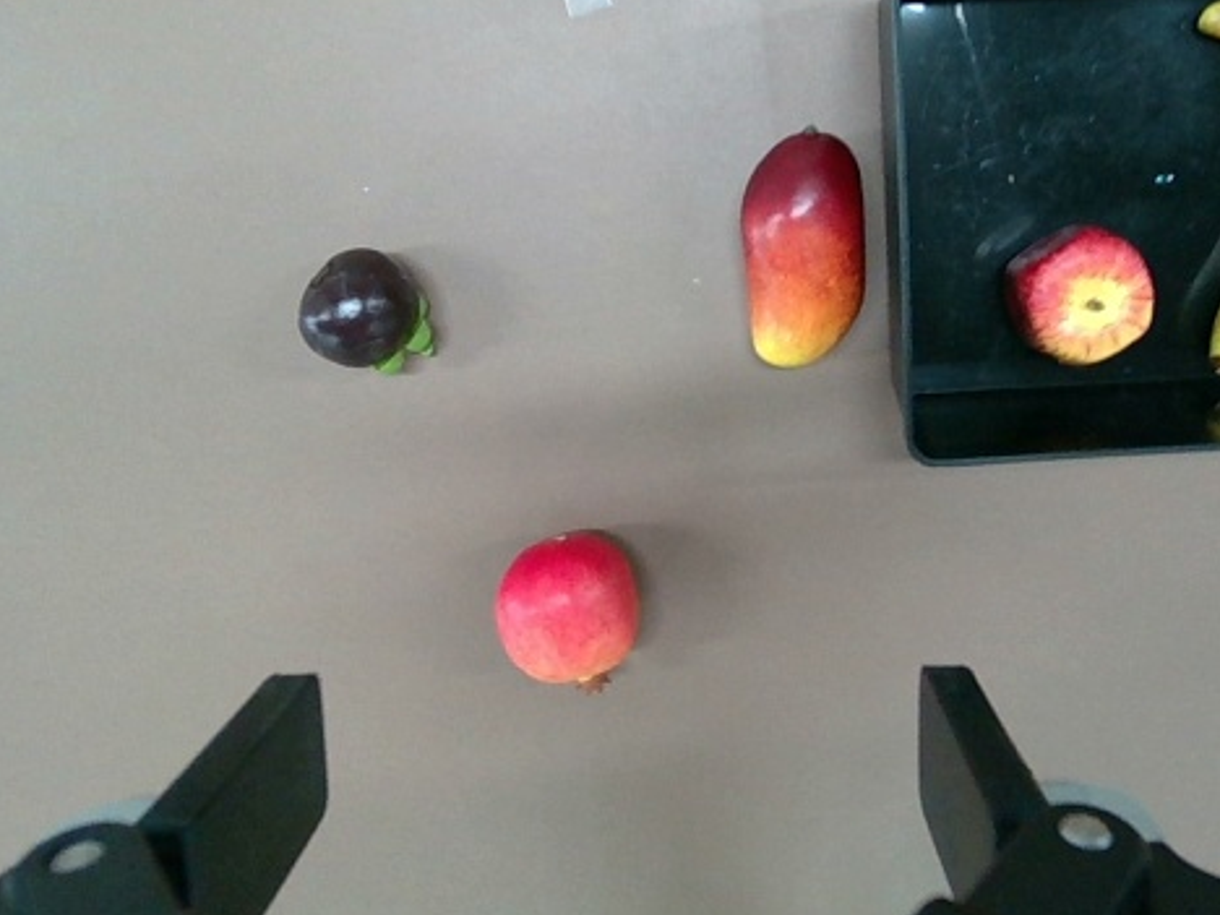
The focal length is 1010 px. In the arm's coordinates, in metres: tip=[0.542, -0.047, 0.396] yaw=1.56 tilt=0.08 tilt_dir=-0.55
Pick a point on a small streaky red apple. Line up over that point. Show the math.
Small streaky red apple: pixel (1080, 288)
Spot straight below the gripper: (704, 307)
Offset right in the picture ≈ 0.185 m
Offset up in the picture ≈ 0.016 m
Picture right, in the arm's axes = (cos(yaw), sin(yaw)) = (cos(1.56), sin(1.56)) = (0.011, 1.000)
Picture up, in the arm's axes = (-sin(yaw), cos(yaw)) = (-1.000, 0.011)
Move = offset right × picture right + offset up × picture up = 0.185 × (0.011, 1.000) + 0.016 × (-1.000, 0.011) = (-0.014, 0.185) m
Target = tip + move = (0.542, -0.047) + (-0.014, 0.185) = (0.528, 0.138) m
Distance to move = √((-0.014)² + 0.185²) = 0.186 m
Lined up to begin with (within 0.02 m)? 0.186 ≥ 0.02, so no
